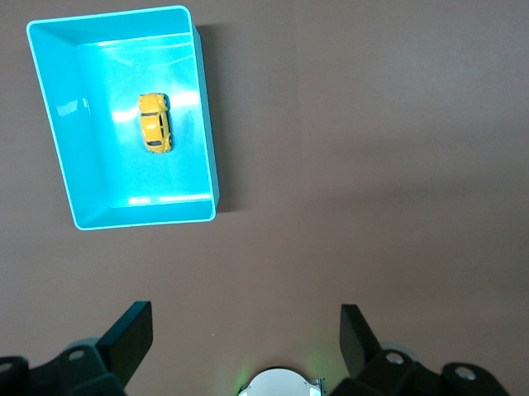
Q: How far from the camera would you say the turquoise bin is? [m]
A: ~0.563 meters
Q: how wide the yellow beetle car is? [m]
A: ~0.046 meters
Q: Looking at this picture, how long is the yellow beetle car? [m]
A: ~0.102 meters
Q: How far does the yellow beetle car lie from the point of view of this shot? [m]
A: ~0.555 meters
